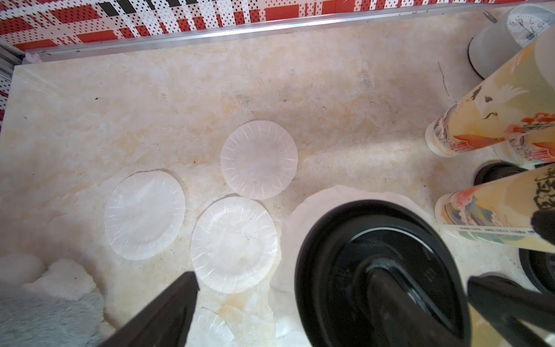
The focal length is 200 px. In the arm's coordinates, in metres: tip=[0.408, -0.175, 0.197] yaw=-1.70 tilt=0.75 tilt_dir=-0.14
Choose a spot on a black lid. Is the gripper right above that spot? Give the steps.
Black lid: pixel (335, 266)
Spot straight below the gripper: (280, 276)
Error right in the image ≈ 0.027 m
Error up in the image ≈ 0.007 m
Image right, in the arm's axes = (cos(yaw), sin(yaw)) = (cos(-1.70), sin(-1.70)) = (-0.129, -0.992)
Image up, in the arm's axes = (-sin(yaw), cos(yaw)) = (0.992, -0.129)
Move = error right × image right + error up × image up = 0.027 × (-0.129, -0.992) + 0.007 × (0.992, -0.129) = (0.003, -0.028) m
New position = tip + move = (0.408, -0.175) + (0.003, -0.028) = (0.411, -0.203) m
Length of the move = √(0.003² + (-0.028)²) = 0.028 m
Lined up (within 0.02 m)? 0.028 ≥ 0.02, so no
